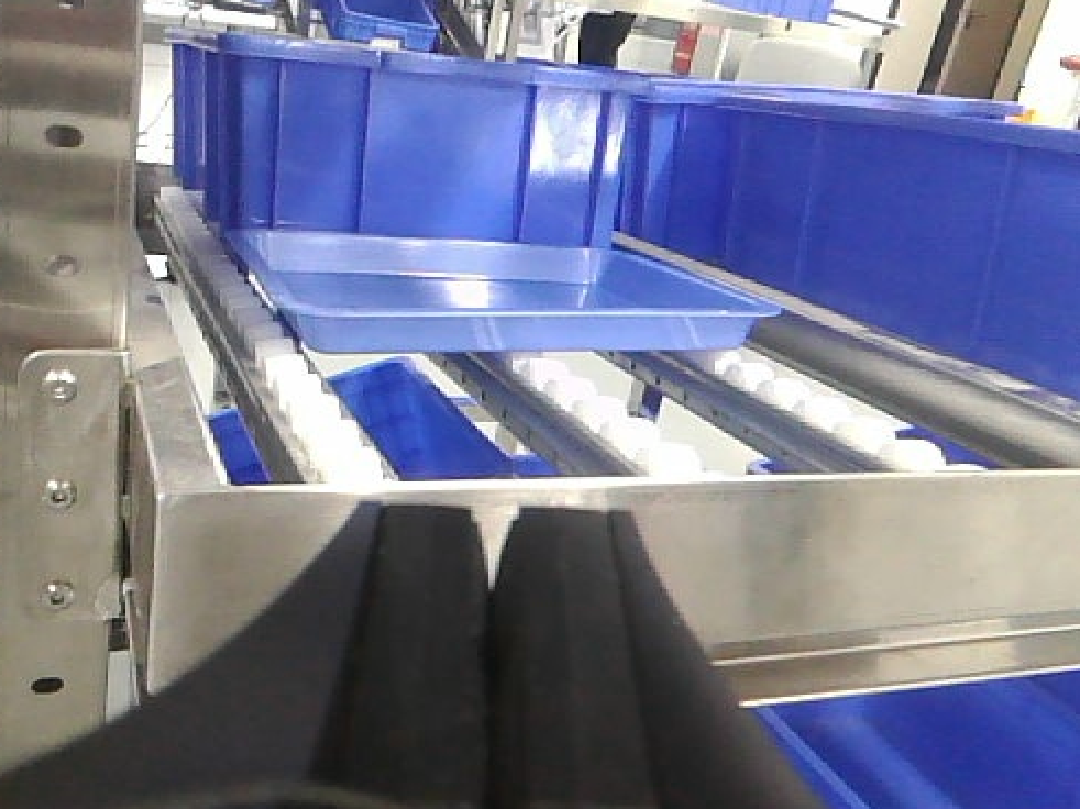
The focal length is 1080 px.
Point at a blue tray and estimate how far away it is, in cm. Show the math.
Pixel: (355, 291)
Edges: (264, 288), (762, 316)
Size in pixels = sqrt((762 - 264)^2 + (316 - 288)^2) = 499 px
True size: about 33.6 cm
Distance from the camera = focal length * true size / size in pixels = 1080 * 33.6 / 499 = 72.7 cm
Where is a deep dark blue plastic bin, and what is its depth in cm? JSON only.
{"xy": [986, 796], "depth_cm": 100.9}
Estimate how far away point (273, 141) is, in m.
0.789
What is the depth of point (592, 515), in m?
0.112
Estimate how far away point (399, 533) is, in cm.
10.6
